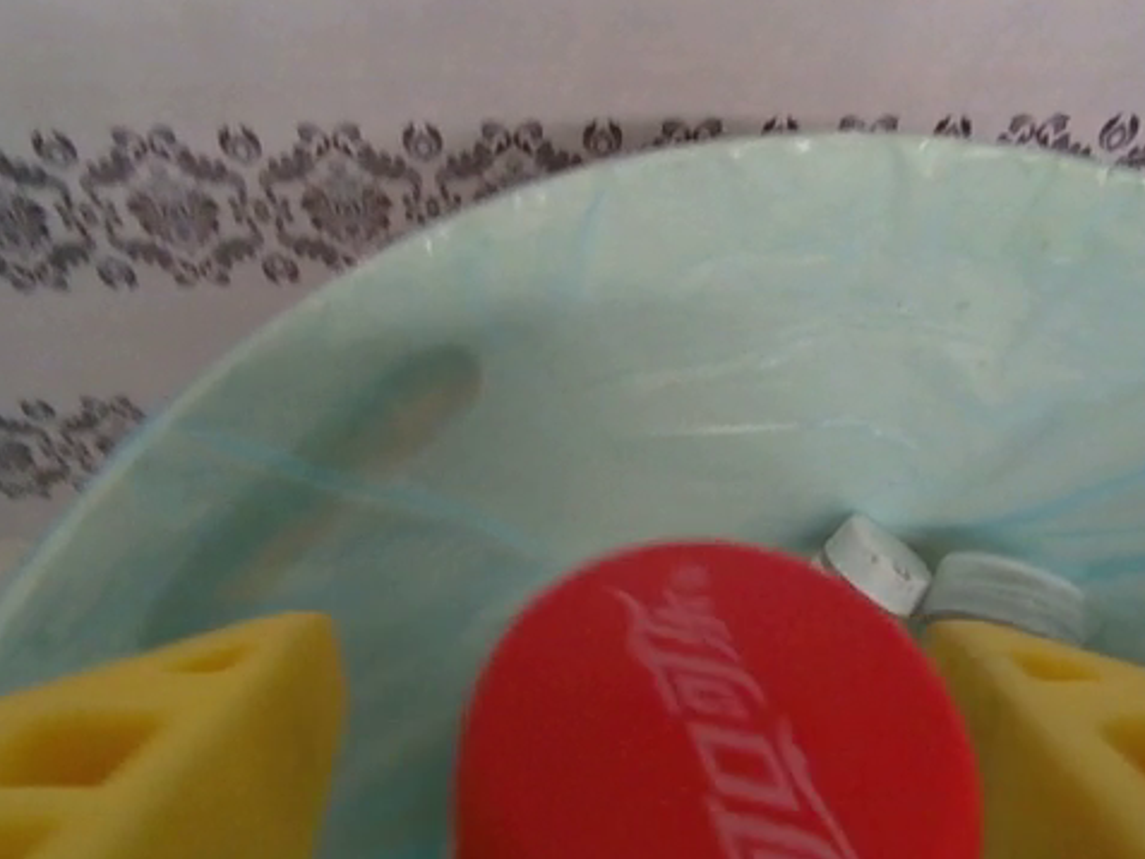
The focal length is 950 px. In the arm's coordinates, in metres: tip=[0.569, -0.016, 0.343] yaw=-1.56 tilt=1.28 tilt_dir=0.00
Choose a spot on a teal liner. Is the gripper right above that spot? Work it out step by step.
Teal liner: pixel (831, 337)
Going straight down, the gripper lands at: (630, 664)
Error right in the picture ≈ 0.051 m
Error up in the picture ≈ 0.120 m
Picture right, in the arm's axes = (cos(yaw), sin(yaw)) = (cos(-1.56), sin(-1.56)) = (0.011, -1.000)
Picture up, in the arm's axes = (-sin(yaw), cos(yaw)) = (1.000, 0.011)
Move = error right * picture right + error up * picture up = 0.051 * (0.011, -1.000) + 0.120 * (1.000, 0.011) = (0.121, -0.050) m
Target = tip + move = (0.569, -0.016) + (0.121, -0.050) = (0.690, -0.066) m
Distance to move = sqrt(0.121^2 + (-0.050)^2) = 0.131 m
Lined up (within 0.02 m)? 0.131 >= 0.02, so no
